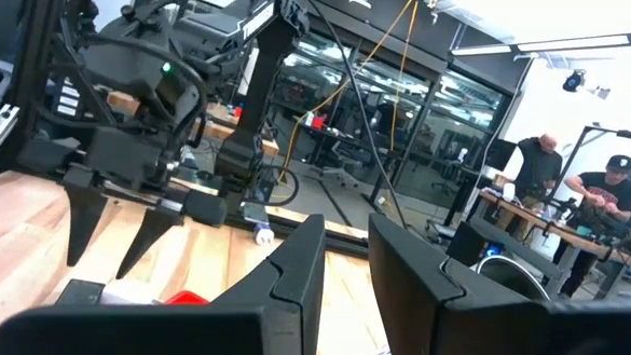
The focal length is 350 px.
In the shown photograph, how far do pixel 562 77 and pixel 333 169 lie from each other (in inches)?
120.47

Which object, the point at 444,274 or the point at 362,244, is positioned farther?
the point at 362,244

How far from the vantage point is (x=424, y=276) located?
0.067m

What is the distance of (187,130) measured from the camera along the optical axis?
354 mm

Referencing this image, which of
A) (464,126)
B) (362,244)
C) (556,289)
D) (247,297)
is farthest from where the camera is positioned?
(464,126)

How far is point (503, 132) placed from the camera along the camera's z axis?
15.307 ft

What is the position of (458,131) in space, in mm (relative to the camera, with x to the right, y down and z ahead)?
(1977, -640, 4806)

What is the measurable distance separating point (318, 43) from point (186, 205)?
421.5cm

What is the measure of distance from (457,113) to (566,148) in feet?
4.633

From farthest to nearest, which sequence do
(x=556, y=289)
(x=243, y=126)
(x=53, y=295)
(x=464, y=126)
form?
(x=464, y=126), (x=556, y=289), (x=243, y=126), (x=53, y=295)

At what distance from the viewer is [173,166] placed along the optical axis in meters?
0.333

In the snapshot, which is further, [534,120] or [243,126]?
[534,120]

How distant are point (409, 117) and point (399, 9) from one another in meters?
1.365

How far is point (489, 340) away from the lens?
4.5cm

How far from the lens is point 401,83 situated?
4.593 m

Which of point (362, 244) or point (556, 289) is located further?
point (556, 289)

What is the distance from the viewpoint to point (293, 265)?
2.85 inches

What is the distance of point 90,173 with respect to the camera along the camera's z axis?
0.323 m

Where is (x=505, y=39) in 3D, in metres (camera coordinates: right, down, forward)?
(2.511, -1.826, 4.556)

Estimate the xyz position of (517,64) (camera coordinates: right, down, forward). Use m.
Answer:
(2.767, -1.554, 4.729)

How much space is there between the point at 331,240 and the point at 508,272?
1.399 feet

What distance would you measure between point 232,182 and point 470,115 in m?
4.793

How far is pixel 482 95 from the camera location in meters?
4.761
